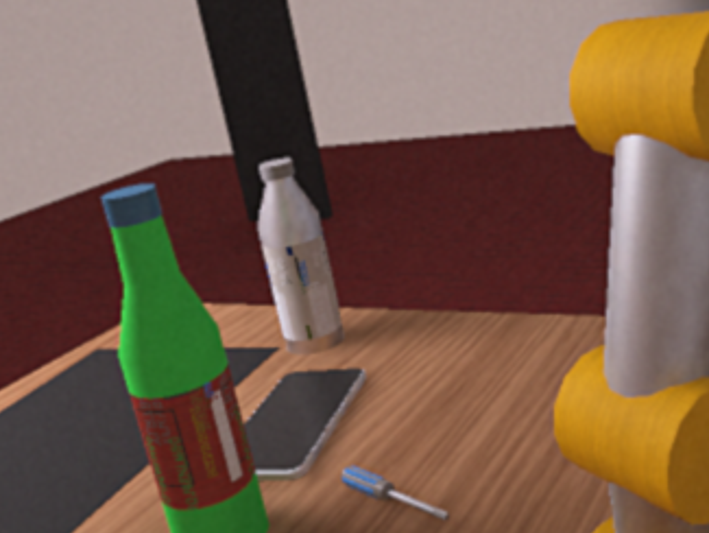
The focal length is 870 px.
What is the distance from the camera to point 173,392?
51.0 cm

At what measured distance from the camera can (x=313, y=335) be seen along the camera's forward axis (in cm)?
82.3

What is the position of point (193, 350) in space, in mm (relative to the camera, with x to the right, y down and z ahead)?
(-92, 48, 509)

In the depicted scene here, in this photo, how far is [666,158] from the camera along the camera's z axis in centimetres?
35.1

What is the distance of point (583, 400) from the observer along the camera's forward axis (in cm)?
39.6

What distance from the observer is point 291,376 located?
30.24 inches

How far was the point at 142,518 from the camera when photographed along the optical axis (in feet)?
2.01

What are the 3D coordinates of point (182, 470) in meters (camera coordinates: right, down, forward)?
(-0.101, 0.120, 0.525)

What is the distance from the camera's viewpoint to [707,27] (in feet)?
1.07

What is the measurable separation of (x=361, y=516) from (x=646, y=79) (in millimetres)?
339

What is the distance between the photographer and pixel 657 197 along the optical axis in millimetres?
356

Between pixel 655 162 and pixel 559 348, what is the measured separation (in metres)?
0.39
